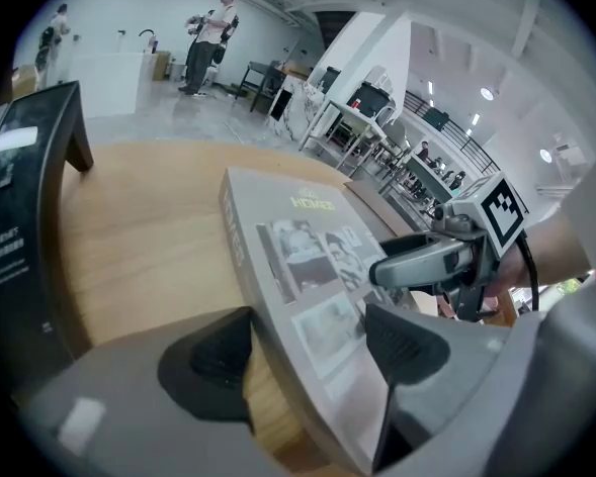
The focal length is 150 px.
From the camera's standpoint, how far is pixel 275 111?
5.712ft

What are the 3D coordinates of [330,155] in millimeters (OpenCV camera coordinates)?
(517, -1366, 2239)

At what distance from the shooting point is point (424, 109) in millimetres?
3878

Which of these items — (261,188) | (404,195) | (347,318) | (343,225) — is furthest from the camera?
(404,195)

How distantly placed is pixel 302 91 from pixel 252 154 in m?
2.02

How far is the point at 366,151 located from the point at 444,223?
231.6cm

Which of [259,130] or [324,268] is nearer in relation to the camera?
[324,268]

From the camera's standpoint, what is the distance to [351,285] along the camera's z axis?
122 mm

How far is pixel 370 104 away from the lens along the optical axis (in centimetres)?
150.0

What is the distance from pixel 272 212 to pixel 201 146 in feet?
0.66

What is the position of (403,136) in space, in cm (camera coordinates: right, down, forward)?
(134.9, -132.1, 146.9)

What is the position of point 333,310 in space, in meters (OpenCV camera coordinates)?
(0.025, 0.052, 0.101)

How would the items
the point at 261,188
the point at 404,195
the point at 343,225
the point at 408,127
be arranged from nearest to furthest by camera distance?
1. the point at 261,188
2. the point at 343,225
3. the point at 404,195
4. the point at 408,127

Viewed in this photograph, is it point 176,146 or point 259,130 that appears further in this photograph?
point 259,130

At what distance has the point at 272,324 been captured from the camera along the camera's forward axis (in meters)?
0.08

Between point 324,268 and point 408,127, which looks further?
point 408,127

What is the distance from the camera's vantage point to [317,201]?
17.1 cm

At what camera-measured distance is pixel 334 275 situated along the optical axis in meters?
0.12

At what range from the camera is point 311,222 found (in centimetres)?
14.3

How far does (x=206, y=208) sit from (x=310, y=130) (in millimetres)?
2049

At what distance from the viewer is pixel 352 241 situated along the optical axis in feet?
0.52

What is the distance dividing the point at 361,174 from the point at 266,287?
2.12m

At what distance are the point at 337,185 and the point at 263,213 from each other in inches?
12.05
